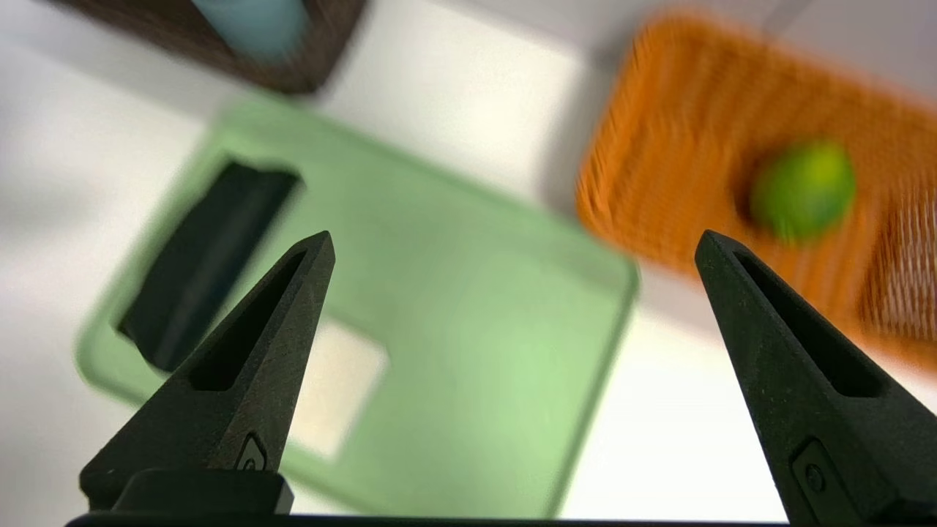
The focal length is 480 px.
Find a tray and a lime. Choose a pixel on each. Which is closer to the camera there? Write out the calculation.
Tray: pixel (486, 291), depth ≈ 39.0 cm
Lime: pixel (801, 198), depth ≈ 35.4 cm
Comparison: 35.4 < 39.0
Answer: lime
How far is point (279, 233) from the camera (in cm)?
39.3
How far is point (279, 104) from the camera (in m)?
0.417
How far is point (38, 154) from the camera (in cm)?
40.2
